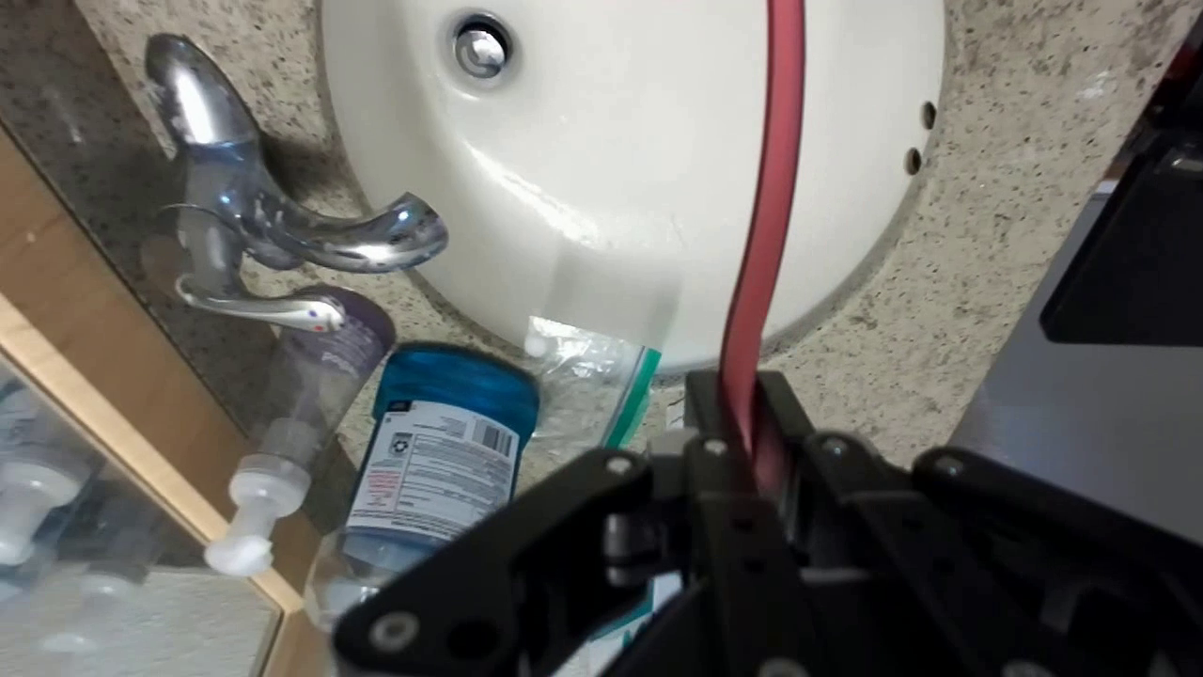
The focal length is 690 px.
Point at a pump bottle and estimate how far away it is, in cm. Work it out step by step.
Pixel: (315, 377)
Opposite edges: (260, 569), (350, 290)
Apparent span = √((350 - 260)² + (569 - 290)²) = 293 px
True span ≈ 19.6 cm
Depth = focal length · true span / apparent span = 690 · 19.6 / 293 = 46.2 cm
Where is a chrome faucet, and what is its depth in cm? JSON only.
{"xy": [240, 203], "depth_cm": 37.4}
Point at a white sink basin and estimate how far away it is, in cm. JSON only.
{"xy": [610, 123], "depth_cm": 51.2}
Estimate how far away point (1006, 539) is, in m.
0.112
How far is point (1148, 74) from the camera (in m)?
0.340
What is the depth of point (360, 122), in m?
0.411
